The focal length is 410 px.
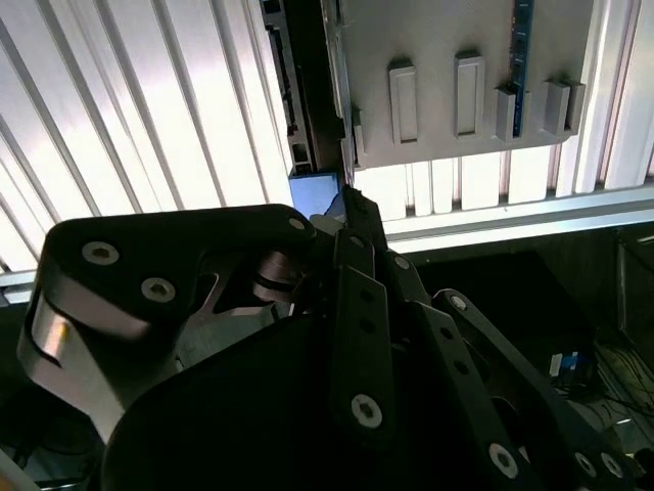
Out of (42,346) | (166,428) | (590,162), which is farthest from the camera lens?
(590,162)

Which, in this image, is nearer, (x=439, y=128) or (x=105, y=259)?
(x=105, y=259)

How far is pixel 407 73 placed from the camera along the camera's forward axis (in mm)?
279

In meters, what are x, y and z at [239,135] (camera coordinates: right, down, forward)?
(-0.069, -0.086, 0.322)

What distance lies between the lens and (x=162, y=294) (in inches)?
2.94

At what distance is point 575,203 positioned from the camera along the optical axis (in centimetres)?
34.3

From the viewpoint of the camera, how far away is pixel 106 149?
13.04 inches

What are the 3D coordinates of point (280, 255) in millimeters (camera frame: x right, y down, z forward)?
(-12, 3, 107)

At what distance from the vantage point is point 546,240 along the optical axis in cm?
128.3

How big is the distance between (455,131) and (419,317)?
0.243 meters

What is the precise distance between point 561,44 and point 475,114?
0.070 m

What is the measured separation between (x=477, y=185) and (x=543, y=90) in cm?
8.5

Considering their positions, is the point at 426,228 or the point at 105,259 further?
the point at 426,228

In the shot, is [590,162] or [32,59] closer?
[32,59]

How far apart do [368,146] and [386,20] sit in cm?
8.7

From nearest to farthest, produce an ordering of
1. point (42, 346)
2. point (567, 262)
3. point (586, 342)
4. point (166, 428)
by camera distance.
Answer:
point (166, 428) < point (42, 346) < point (586, 342) < point (567, 262)

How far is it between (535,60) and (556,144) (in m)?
0.074

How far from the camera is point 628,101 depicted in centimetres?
29.9

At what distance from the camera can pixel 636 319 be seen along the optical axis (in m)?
1.222

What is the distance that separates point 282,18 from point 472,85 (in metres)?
0.186

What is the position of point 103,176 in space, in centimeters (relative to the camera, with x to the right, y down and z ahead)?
(-19.0, -5.7, 34.3)

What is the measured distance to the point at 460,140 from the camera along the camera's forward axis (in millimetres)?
309

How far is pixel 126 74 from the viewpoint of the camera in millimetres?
299
